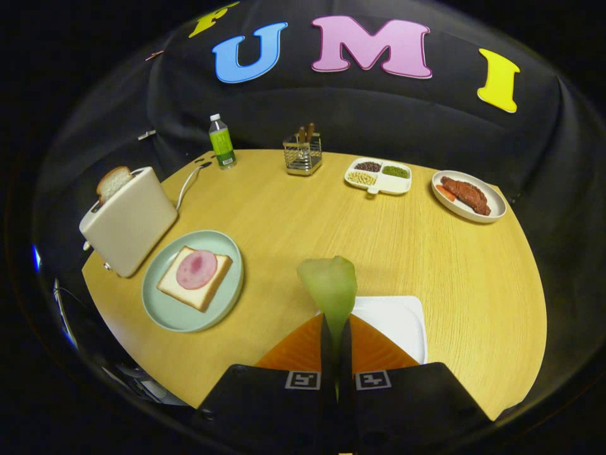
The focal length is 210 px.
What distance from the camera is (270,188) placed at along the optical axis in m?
0.495

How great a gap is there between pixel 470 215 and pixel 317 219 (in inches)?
12.16

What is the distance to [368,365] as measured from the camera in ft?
0.242

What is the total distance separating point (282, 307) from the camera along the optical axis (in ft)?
0.825

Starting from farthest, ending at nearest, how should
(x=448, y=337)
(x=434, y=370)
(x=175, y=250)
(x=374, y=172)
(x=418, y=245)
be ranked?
(x=374, y=172)
(x=175, y=250)
(x=418, y=245)
(x=448, y=337)
(x=434, y=370)

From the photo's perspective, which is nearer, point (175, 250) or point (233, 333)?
point (233, 333)

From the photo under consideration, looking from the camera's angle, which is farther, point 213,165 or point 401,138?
point 213,165

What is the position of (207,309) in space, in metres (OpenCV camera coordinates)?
(-0.142, 0.129, 0.251)

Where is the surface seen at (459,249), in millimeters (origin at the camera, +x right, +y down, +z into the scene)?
(267, 41, 281)

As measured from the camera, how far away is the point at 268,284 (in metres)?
0.283

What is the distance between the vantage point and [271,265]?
1.019 feet

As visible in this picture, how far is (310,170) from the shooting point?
0.514 meters

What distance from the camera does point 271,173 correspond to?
0.567 m

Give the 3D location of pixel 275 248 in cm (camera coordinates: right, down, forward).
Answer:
(-4.6, 3.8, 33.7)

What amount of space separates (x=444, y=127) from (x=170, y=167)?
1.282m

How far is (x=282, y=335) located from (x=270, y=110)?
750 mm

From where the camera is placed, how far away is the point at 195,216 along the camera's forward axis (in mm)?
444

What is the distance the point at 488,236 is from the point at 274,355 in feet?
1.440

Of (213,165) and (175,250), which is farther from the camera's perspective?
(213,165)

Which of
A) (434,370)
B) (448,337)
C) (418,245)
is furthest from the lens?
(418,245)

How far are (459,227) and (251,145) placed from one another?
2.562ft

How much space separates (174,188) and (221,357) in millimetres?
606

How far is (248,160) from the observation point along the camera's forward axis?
0.679 meters
